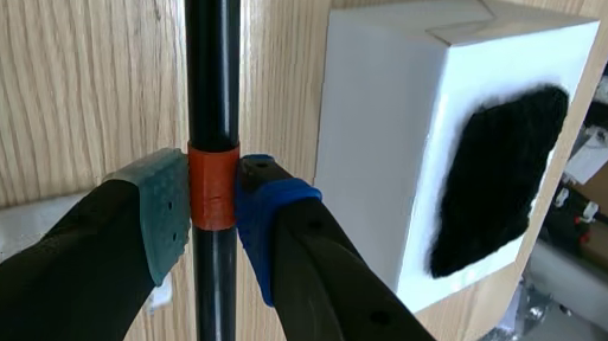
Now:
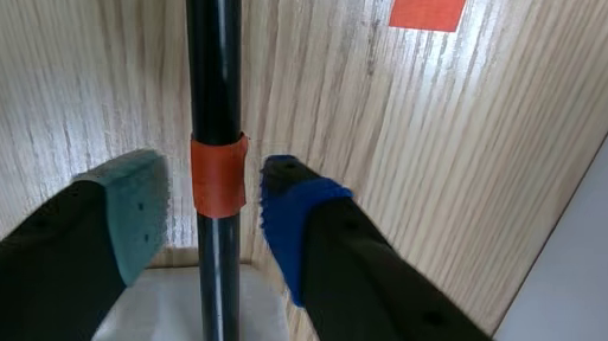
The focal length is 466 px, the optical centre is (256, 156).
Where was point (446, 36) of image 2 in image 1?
out of view
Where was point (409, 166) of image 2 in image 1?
hidden
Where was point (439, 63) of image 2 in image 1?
hidden
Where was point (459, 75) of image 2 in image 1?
hidden
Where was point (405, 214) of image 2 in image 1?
hidden
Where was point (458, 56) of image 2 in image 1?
hidden
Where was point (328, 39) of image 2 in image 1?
out of view
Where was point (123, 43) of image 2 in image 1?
out of view
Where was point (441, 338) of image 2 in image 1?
on the gripper
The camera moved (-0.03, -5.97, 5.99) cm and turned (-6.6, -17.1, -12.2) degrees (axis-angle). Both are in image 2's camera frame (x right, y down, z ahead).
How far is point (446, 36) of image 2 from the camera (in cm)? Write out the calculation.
Same point in image 1: out of view, so can't triangulate
Depth ~ 12.9 cm
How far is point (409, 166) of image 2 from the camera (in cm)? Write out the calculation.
Same point in image 1: hidden, so can't triangulate
Depth ~ 15.8 cm
